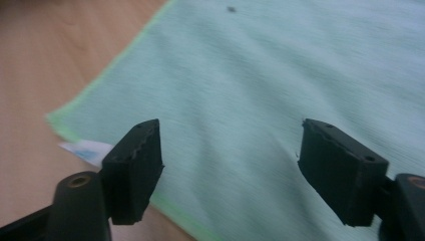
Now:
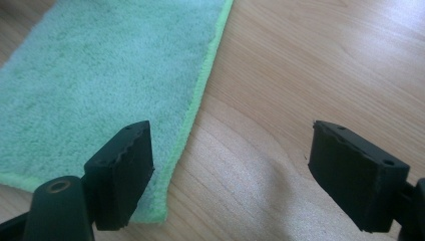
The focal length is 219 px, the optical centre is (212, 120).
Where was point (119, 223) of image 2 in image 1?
on the gripper
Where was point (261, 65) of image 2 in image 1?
out of view
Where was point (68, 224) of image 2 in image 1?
on the gripper
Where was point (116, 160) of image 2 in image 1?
on the gripper
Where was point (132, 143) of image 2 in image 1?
on the gripper
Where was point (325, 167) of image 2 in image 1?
on the gripper
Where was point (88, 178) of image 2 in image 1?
on the gripper
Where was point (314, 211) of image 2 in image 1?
out of view
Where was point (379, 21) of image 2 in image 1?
out of view
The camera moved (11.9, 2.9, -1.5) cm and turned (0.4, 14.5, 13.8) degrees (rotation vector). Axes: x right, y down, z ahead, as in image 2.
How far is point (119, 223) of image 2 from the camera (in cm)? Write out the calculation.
In image 1: it moves with the camera, so can't triangulate
Depth by eye ~ 6.5 cm
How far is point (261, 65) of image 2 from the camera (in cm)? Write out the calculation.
In image 1: out of view, so can't triangulate
Depth by eye ~ 16.1 cm
